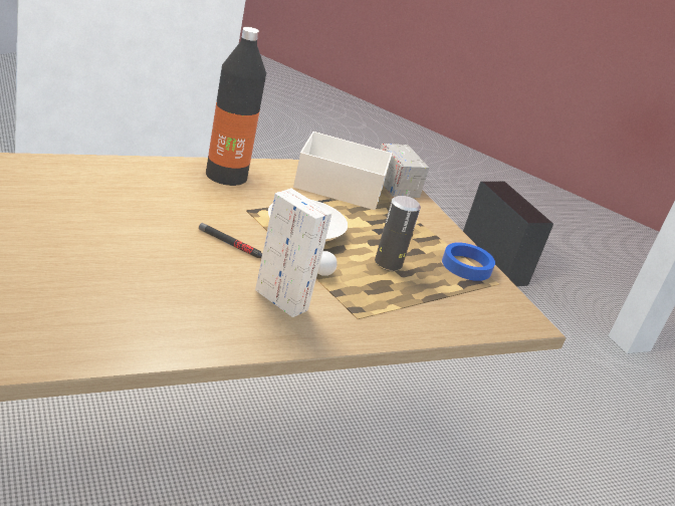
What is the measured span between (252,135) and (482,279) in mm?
534

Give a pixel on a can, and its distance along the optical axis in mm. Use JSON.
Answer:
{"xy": [397, 233], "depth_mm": 1430}

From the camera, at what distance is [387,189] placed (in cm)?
177.8

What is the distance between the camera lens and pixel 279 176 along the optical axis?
1720mm

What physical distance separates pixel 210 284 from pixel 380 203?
0.52 m

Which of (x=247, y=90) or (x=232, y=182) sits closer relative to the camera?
(x=247, y=90)

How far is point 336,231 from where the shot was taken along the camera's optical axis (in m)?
1.53

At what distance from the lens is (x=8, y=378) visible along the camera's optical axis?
3.362 ft

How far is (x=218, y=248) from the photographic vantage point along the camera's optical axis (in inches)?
55.65

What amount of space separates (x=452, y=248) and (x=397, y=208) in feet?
0.66

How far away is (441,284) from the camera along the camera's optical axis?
1.47 metres

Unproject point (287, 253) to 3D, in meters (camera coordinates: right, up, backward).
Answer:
(-0.078, -0.001, -1.252)

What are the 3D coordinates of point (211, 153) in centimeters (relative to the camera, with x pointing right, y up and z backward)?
(-25.6, 20.3, -161.4)

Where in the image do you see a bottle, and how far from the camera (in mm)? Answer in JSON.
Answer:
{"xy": [236, 112], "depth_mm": 1551}

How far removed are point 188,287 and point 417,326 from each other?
385 mm

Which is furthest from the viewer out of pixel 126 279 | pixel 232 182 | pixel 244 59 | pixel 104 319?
pixel 232 182

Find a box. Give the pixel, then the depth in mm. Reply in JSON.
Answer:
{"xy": [292, 251], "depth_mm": 1243}

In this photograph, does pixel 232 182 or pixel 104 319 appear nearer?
pixel 104 319

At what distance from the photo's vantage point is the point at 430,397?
241.9cm

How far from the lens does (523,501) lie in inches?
83.97
